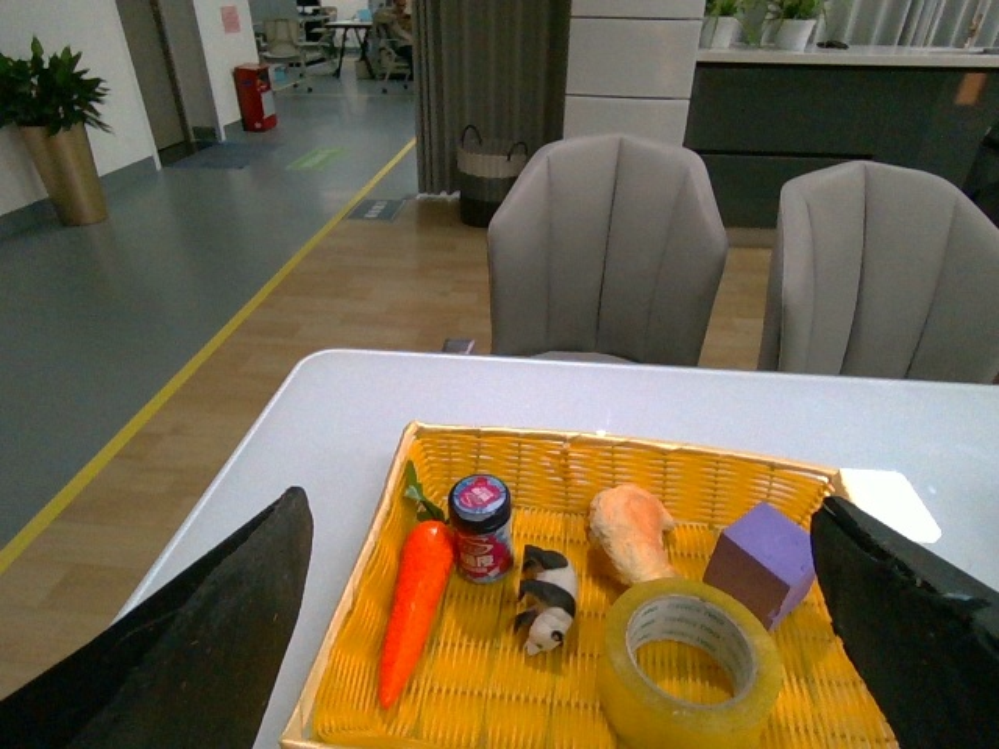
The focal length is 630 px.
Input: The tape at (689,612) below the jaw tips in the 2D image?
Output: Yes.
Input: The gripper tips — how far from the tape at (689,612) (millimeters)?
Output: It measures 371 millimeters.
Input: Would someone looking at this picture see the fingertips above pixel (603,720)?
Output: Yes.
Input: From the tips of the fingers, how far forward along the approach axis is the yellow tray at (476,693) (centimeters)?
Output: Roughly 17.6 centimeters.
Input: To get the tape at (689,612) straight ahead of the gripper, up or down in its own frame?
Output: It's down in the gripper's frame.
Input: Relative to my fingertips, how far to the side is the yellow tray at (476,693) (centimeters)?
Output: About 2.3 centimeters to the left, I think.
